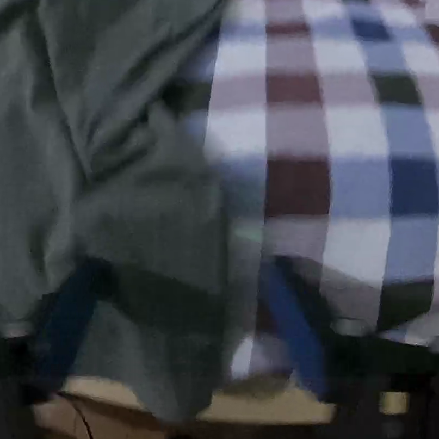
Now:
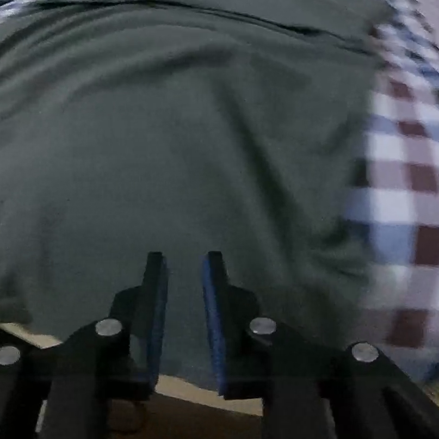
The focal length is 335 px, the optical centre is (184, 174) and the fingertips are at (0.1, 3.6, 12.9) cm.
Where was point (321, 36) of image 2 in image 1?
out of view
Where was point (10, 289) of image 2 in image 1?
out of view
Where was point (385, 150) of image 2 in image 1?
[239, 61]
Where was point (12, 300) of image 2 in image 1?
out of view
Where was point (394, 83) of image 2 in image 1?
out of view
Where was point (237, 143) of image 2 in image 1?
[42, 85]
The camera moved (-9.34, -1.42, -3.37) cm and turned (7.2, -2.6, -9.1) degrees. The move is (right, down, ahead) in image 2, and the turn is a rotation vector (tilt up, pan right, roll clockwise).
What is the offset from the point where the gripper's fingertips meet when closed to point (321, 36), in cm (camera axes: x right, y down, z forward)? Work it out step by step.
Same point in image 1: out of view, so can't triangulate
Estimated depth ≈ 27.9 cm
Right of the camera ≈ 13.0 cm
Down from the camera ≈ -13.2 cm
Offset = (right, down, depth) - fingertips = (13.0, -13.2, 27.9) - (0.1, 3.6, 12.9) = (12.9, -16.8, 15.0) cm
Between the fingers? no
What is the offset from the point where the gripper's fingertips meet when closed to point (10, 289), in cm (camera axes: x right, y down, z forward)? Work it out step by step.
Same point in image 1: out of view, so can't triangulate
Estimated depth ≈ 17.4 cm
Right of the camera ≈ -10.6 cm
Down from the camera ≈ 6.9 cm
Offset = (right, down, depth) - fingertips = (-10.6, 6.9, 17.4) - (0.1, 3.6, 12.9) = (-10.7, 3.3, 4.5) cm
Between the fingers? no
